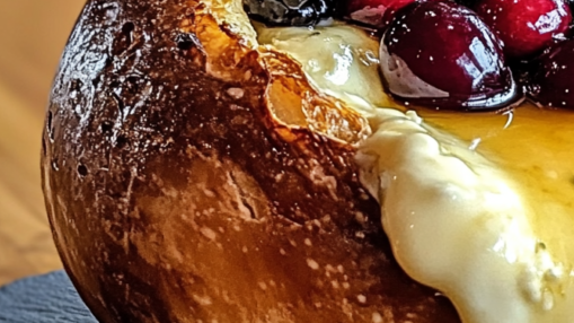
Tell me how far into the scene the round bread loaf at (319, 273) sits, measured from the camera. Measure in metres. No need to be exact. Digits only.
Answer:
0.35
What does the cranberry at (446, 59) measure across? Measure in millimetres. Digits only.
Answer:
16
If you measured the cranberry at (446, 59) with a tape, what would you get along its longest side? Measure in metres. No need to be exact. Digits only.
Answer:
0.02
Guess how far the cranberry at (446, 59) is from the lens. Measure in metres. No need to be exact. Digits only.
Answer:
0.36
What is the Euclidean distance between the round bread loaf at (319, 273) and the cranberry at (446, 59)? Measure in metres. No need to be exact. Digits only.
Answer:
0.04
